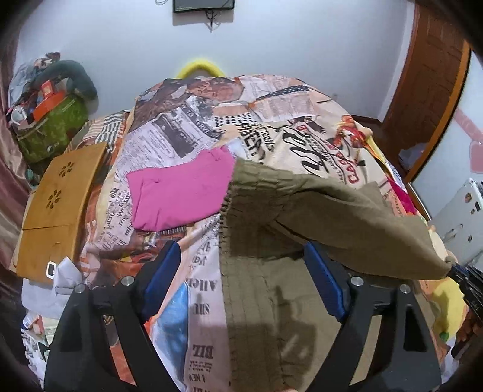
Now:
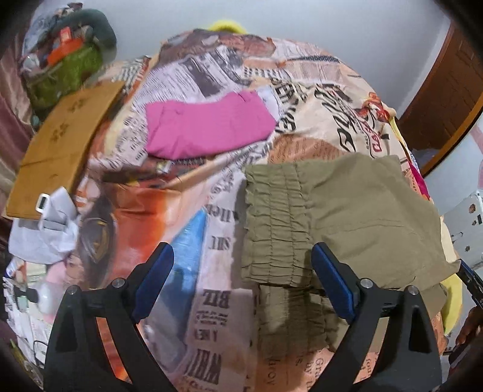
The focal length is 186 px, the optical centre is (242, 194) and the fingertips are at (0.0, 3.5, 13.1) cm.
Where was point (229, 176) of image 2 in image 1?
[206, 244]
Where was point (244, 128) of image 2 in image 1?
[217, 192]
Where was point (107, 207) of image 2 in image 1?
[108, 278]
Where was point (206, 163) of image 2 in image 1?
[187, 231]
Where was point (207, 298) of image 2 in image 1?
[196, 351]
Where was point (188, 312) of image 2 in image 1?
[184, 361]
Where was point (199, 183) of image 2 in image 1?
[182, 253]
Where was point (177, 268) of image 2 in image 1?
[170, 331]
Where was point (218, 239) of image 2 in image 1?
[200, 305]
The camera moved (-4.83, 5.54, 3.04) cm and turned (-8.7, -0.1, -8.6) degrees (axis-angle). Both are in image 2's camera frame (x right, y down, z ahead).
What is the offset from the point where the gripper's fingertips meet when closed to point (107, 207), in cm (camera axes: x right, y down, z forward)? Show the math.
Same point in image 1: (108, 278)
Lens distortion: too large to triangulate
Estimated depth ≈ 22.5 cm
Right of the camera ≈ -20.3 cm
Down from the camera ≈ 2.0 cm
From the fingertips = (right, down, depth) − fingertips = (-20.3, 2.0, 22.5) − (0.0, 3.5, 13.1) = (-20.3, -1.5, 9.4) cm
Would closing now pinch that exact spot? no
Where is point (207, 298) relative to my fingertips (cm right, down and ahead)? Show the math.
Same point in image 1: (196, 351)
Lens distortion: too large to triangulate
Estimated depth ≈ 15.5 cm
Right of the camera ≈ -3.3 cm
Down from the camera ≈ 9.9 cm
From the fingertips = (right, down, depth) − fingertips = (-3.3, 9.9, 15.5) − (0.0, 3.5, 13.1) = (-3.3, 6.4, 2.4) cm
Would closing now pinch that exact spot? no
